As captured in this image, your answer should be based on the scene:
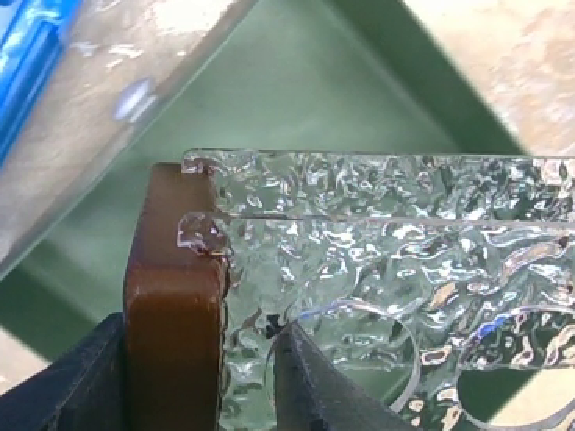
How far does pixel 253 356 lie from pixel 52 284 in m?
0.165

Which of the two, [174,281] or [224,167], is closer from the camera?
[174,281]

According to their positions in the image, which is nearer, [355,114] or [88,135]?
[88,135]

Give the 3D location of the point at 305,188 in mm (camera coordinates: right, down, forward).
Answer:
(5, -8, 178)

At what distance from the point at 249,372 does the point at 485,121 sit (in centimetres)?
16.3

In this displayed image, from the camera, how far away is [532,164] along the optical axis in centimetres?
18.5

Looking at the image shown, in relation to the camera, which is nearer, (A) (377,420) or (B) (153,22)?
(A) (377,420)

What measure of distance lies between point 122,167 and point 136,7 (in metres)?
0.069

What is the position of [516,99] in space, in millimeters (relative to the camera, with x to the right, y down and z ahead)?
(111, -56, 305)

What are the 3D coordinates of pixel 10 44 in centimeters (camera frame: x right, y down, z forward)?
(-9.2, -5.7, 19.4)

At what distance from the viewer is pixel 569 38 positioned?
30.5cm

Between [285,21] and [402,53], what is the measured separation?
0.173 ft

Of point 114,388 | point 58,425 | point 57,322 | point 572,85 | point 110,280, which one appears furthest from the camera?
point 572,85

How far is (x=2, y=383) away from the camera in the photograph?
27.4 cm

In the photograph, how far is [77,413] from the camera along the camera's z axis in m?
0.082

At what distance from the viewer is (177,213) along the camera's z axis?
14.1cm

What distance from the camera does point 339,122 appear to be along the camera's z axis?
0.285m

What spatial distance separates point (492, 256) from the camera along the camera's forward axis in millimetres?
135

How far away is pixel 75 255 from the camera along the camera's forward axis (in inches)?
10.56

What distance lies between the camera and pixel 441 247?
0.433ft

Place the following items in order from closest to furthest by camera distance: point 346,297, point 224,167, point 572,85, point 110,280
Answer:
point 346,297
point 224,167
point 110,280
point 572,85

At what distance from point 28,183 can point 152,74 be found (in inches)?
2.84

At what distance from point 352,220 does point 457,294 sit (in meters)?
0.030
